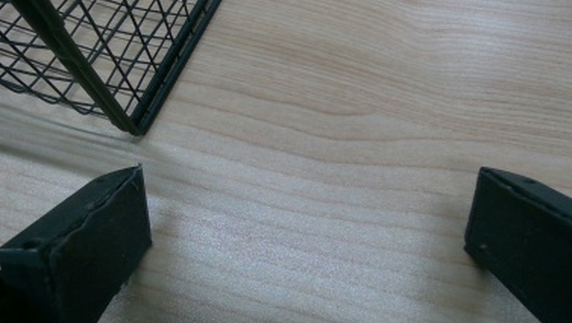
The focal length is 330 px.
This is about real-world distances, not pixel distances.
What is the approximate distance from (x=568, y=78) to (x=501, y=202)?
85 millimetres

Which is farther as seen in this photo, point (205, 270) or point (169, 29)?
point (169, 29)

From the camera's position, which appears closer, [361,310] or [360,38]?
[361,310]

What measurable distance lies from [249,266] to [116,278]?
3.6 cm

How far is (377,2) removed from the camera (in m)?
0.141

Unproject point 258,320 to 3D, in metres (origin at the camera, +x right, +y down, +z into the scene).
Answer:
(-0.007, 0.042, 0.086)

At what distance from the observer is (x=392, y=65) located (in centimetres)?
12.5

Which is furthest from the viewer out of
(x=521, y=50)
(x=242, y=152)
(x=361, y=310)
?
(x=521, y=50)

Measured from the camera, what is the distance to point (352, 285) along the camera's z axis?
9.1cm

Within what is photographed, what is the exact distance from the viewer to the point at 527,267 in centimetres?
6.9

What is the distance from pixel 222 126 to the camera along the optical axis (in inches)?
4.43

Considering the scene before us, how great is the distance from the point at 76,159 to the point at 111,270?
57 mm

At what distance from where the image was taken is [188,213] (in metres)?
0.099

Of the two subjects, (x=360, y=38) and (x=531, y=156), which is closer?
(x=531, y=156)

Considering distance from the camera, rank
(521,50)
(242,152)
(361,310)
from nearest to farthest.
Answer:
(361,310) < (242,152) < (521,50)

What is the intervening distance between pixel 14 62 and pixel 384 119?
0.138 meters

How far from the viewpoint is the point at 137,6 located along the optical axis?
136 millimetres

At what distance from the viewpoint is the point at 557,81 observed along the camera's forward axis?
0.402 ft

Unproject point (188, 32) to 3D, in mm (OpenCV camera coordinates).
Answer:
(-39, -52, 130)

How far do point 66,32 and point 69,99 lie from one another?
5.7cm

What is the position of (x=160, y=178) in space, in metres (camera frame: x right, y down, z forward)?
(-0.040, 0.005, 0.104)

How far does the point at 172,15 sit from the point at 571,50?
0.159 m

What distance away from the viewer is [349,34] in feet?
0.433
